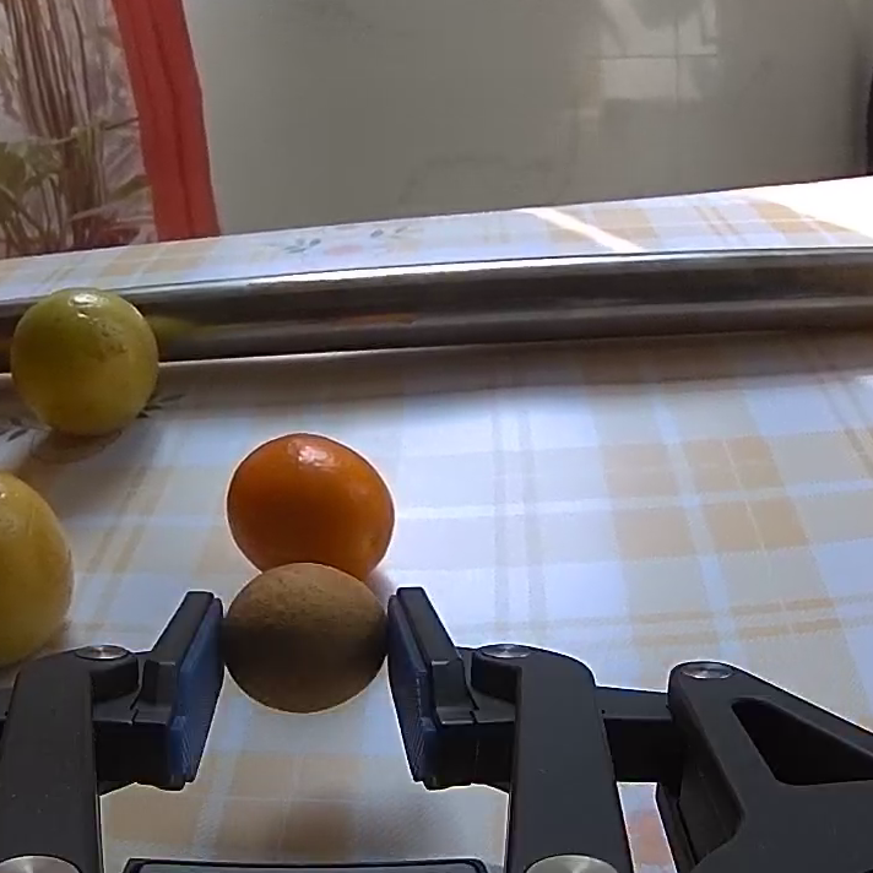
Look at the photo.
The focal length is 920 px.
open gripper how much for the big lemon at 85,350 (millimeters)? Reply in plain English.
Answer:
The estimated width of the big lemon at 85,350 is 47 millimeters.
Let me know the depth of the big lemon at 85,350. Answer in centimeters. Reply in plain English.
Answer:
The depth of the big lemon at 85,350 is 27.8 centimeters.
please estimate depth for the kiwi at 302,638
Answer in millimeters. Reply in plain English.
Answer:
The kiwi at 302,638 has a depth from the camera of 131 millimeters.
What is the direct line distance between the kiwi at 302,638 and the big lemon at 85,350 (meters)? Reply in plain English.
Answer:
The Euclidean distance from the kiwi at 302,638 to the big lemon at 85,350 measures 0.169 meters.
